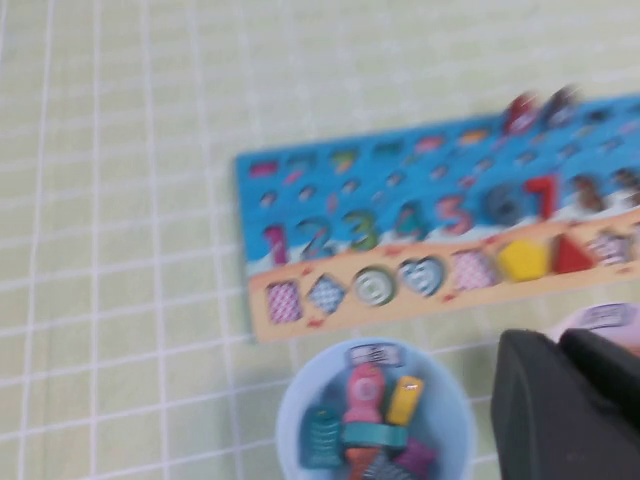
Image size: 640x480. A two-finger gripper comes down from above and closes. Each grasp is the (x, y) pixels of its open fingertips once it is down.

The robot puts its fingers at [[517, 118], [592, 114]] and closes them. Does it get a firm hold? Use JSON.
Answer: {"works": false, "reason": "blocked"}

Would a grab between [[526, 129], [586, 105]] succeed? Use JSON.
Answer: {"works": false, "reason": "blocked"}

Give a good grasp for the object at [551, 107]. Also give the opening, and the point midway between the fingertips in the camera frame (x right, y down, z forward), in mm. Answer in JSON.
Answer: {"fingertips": [[543, 89], [571, 144]], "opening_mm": 67, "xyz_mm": [208, -115, 542]}

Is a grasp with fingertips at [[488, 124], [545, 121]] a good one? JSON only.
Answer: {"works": true}

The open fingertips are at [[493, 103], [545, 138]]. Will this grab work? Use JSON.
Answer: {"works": true}

